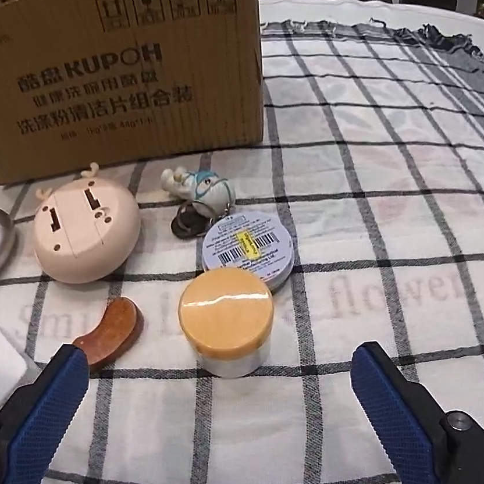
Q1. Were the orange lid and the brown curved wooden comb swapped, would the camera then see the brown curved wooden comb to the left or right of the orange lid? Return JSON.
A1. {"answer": "right"}

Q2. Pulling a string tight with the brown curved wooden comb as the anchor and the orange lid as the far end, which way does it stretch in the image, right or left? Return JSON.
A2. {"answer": "right"}

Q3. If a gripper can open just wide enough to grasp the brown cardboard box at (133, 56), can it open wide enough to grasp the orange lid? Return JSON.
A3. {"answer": "yes"}

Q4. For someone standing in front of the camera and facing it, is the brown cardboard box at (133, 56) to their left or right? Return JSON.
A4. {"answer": "right"}

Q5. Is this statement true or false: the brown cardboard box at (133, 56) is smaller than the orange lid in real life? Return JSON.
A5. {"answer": "false"}

